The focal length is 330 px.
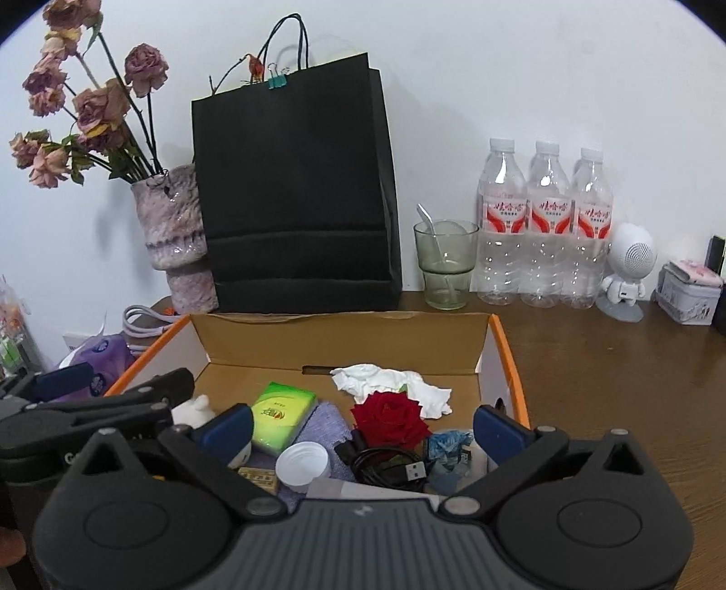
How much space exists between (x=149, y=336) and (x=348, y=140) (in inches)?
16.41

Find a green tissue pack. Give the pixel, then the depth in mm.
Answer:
(284, 415), 274 mm

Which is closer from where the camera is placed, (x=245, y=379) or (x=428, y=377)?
(x=428, y=377)

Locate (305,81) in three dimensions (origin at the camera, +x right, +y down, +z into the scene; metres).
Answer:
(-0.067, -0.279, 0.307)

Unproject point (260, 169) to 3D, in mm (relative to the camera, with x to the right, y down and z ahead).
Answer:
(-127, -193, 369)

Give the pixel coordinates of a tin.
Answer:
(689, 295)

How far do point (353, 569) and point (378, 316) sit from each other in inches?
10.84

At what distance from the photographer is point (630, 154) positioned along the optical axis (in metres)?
0.328

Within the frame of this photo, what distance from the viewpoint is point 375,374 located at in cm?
29.6

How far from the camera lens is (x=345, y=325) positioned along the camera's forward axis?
0.324 m

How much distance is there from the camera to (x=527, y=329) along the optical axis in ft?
1.303

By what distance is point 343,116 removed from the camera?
12.30 inches

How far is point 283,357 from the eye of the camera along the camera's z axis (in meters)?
0.361

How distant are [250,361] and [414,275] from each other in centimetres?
27.2

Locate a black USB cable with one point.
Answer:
(389, 467)

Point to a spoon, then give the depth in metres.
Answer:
(426, 218), 0.464 metres

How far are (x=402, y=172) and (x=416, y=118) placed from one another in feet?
0.270

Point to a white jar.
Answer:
[302,465]

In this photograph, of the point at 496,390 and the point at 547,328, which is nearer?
the point at 496,390

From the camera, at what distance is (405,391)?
0.921ft

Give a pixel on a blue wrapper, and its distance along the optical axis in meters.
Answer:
[447, 446], 0.235 meters

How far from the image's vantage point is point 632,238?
0.340 m

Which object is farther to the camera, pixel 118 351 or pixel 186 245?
pixel 186 245
